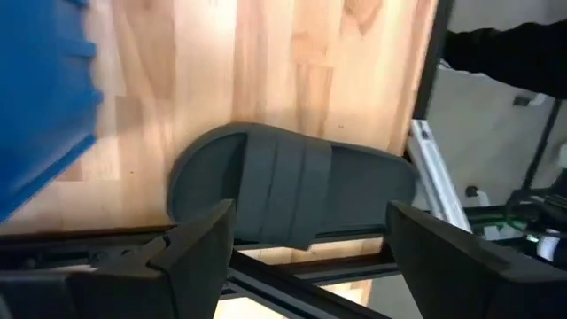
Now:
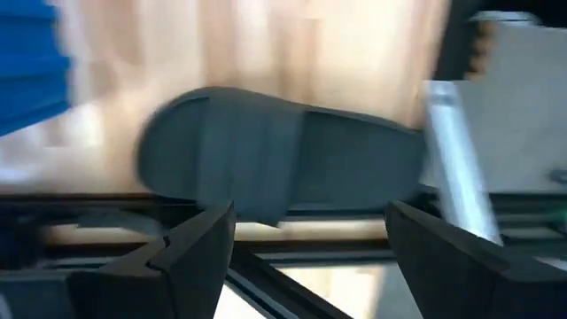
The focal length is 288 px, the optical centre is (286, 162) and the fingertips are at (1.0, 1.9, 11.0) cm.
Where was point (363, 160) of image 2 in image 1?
[372, 189]
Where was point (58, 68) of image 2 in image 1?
[91, 103]
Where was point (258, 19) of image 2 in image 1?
[282, 65]
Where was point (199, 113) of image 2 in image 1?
[233, 147]
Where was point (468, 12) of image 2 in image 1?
[434, 63]
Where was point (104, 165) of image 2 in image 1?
[126, 199]
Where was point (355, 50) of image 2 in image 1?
[360, 95]
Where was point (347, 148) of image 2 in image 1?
[359, 178]
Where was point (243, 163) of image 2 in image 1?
[280, 193]
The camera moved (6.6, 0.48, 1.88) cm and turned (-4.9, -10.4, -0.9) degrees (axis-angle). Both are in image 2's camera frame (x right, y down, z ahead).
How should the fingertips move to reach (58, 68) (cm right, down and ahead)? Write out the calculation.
Match in image 1: (91, 103)
Lens distortion: small
Without the rotation = (91, 103) rotated by (4.9, 10.4, 0.9) degrees = (158, 81)
Parallax in x = 158 − 58 = 100 px
Pixels from centre = 158 − 286 = -128 px
Depth = (focal length × move right − pixels from centre × move ahead) / parallax = (288 × 6.6 − (-128) × 1.88) / 100 = (1900.8 − (-240.64)) / 100 = 2141.44 / 100 = 21.4 cm
Right of the camera ≈ -17.1 cm
Down from the camera ≈ -7.1 cm
Offset = (right, down, depth) − fingertips = (-17.1, -7.1, 21.4) − (1.0, 1.9, 11.0) = (-18.1, -9.0, 10.4) cm
Is that point where the fingertips would close? no
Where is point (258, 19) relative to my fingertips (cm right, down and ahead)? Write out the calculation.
Match in image 1: (282, 65)
Lens distortion: small
Without the rotation = (282, 65) rotated by (4.9, 10.4, 0.9) degrees = (337, 35)
Parallax in x = 337 − 258 = 79 px
Pixels from centre = 337 − 286 = 51 px
Depth = (focal length × move right − pixels from centre × move ahead) / parallax = (288 × 6.6 − 51 × 1.88) / 79 = (1900.8 − 95.88) / 79 = 1804.92 / 79 = 22.8 cm
Right of the camera = (x − centre x) × depth / focal length = (258 − 286) × 22.8 / 288 = -2.2 cm
Down from the camera = (y − centre y) × depth / focal length = (19 − 162) × 22.8 / 288 = -11.3 cm
Offset = (right, down, depth) − fingertips = (-2.2, -11.3, 22.8) − (1.0, 1.9, 11.0) = (-3.2, -13.2, 11.8) cm
Is that point where the fingertips would close? no
